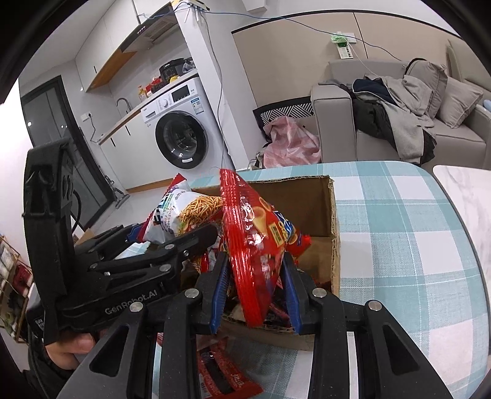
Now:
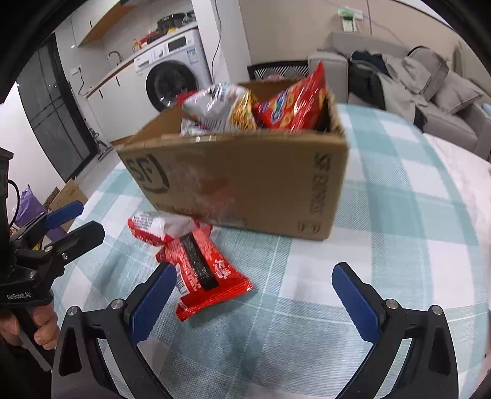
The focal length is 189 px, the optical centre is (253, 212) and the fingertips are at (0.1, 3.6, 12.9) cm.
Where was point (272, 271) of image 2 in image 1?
[279, 377]
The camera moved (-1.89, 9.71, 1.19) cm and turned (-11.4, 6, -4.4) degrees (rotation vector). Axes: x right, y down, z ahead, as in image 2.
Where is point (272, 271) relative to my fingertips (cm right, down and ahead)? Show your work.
Match in image 1: (279, 377)
Lens distortion: too large to triangulate
Depth by eye ≈ 17.2 cm
Right of the camera = (x - centre x) × depth / focal length = (272 - 253) × 17.2 / 189 = 1.7 cm
Down from the camera = (y - centre y) × depth / focal length = (271 - 212) × 17.2 / 189 = 5.4 cm
Offset = (right, down, depth) - fingertips = (1.7, 5.4, 17.2) - (0.1, 3.6, 12.9) = (1.6, 1.8, 4.3) cm
Between the fingers? no
